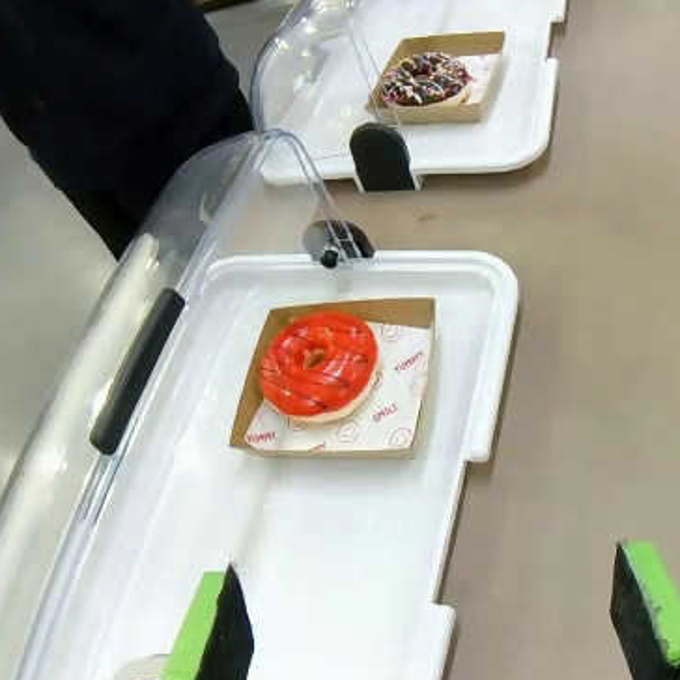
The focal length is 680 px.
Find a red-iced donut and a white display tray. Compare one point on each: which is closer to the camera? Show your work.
Red-iced donut: pixel (320, 363), depth ~ 50.0 cm
White display tray: pixel (335, 542), depth ~ 44.9 cm
Compare the depths: 44.9 < 50.0
Answer: white display tray
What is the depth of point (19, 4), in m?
0.599
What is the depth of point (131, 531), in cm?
49.6
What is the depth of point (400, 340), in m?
0.517
